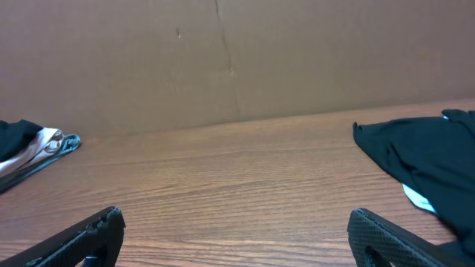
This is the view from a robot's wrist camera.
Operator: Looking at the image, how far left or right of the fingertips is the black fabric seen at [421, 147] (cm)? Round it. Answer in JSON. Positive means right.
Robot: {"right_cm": 30}
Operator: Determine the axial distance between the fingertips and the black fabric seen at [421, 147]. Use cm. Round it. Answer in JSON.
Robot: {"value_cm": 27}
